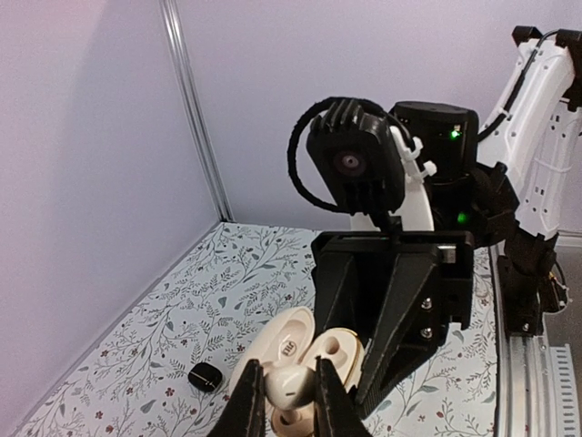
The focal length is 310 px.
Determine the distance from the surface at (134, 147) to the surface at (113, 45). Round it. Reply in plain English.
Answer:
Straight-line distance, the surface at (134, 147) to the surface at (113, 45): 25 centimeters.
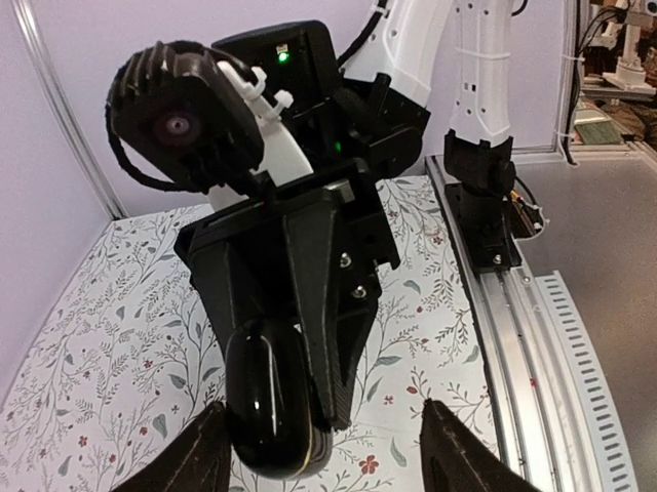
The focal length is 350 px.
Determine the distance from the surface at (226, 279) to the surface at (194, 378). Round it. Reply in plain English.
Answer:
Straight-line distance, the surface at (226, 279) to the surface at (194, 378): 31 centimeters.
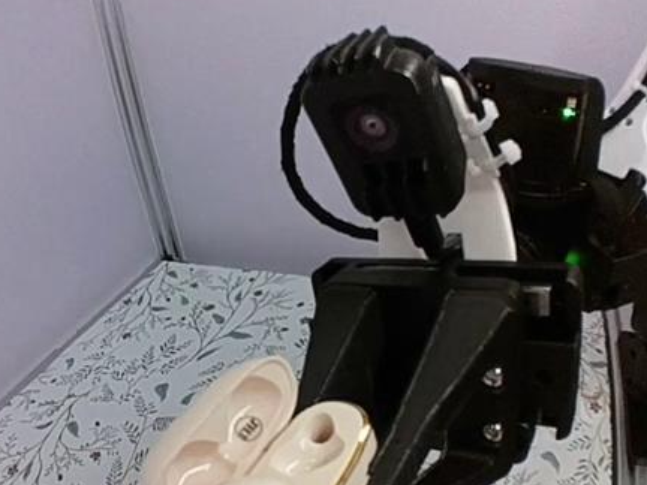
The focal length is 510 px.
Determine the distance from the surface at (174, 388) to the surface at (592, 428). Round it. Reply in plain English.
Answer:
Straight-line distance, the surface at (174, 388) to the surface at (592, 428): 47 centimeters.
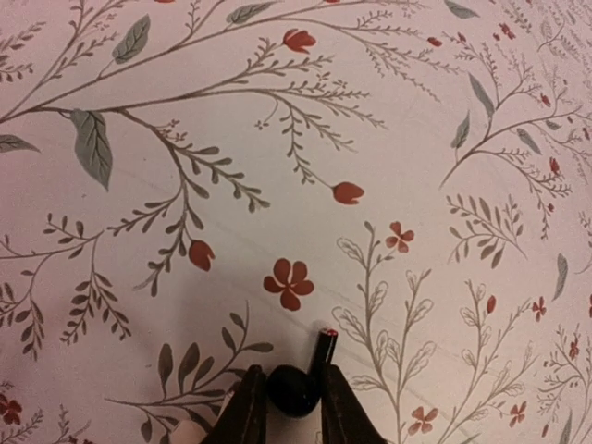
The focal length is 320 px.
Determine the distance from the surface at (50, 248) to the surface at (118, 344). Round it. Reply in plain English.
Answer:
Straight-line distance, the surface at (50, 248) to the surface at (118, 344): 4 centimeters.
